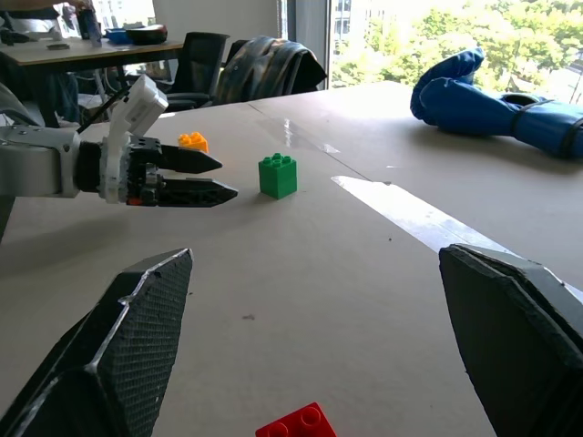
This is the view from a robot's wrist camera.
Input: If I tell someone to run a cable straight from the camera to one object, which needs more cable, the green cube at x=278, y=170 or the small red studded plastic cube at x=306, y=422?
[1] the small red studded plastic cube [2] the green cube
Output: 2
Input: Leaving out the nearer of the small red studded plastic cube at x=306, y=422 and the green cube at x=278, y=170 to the camera, is the small red studded plastic cube at x=306, y=422 the one left?
[1] yes [2] no
Output: 2
